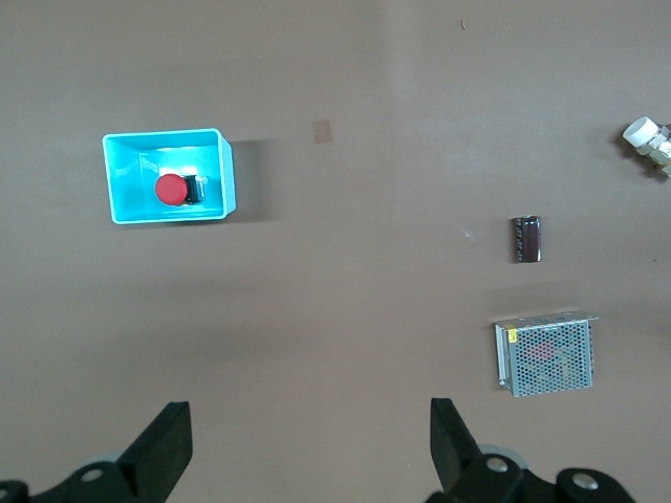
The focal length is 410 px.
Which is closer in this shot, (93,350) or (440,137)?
(440,137)

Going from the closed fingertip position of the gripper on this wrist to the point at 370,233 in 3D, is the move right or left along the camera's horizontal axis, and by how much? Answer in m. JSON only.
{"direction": "right", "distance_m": 0.055}

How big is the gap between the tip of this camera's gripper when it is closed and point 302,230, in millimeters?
421

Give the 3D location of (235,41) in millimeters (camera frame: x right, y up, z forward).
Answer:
(-138, 287, 538)

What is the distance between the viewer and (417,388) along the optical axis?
1.974ft

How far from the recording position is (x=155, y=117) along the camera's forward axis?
1.815ft

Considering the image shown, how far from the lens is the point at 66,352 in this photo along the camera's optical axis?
0.601m

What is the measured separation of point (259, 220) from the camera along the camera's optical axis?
1.872 ft

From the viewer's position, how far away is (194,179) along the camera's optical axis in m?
0.547

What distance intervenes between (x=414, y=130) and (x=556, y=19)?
0.231 metres

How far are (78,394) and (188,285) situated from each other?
24.6 cm

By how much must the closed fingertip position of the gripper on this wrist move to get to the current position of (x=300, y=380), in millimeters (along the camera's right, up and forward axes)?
(-47, -123, 438)

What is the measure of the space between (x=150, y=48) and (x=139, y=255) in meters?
0.282

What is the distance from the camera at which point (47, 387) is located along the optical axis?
0.609 metres

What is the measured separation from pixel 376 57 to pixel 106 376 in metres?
0.603

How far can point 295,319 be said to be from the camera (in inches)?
23.20

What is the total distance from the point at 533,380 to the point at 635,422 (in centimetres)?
19.8

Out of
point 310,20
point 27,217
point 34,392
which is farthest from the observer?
point 34,392

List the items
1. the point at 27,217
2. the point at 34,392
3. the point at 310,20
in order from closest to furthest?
the point at 310,20, the point at 27,217, the point at 34,392

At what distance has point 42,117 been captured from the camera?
1.820ft

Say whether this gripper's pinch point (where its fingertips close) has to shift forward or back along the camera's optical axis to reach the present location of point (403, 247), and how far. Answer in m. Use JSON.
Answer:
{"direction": "forward", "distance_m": 0.409}

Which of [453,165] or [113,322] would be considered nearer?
[453,165]

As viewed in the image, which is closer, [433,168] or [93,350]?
[433,168]

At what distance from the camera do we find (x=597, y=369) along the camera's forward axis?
1.948 feet

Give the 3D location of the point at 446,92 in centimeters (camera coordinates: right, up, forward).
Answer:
(14.4, 22.0, 54.3)

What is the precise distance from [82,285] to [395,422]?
1.656ft

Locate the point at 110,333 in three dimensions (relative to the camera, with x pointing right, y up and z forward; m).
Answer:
(-0.337, -0.115, 0.596)
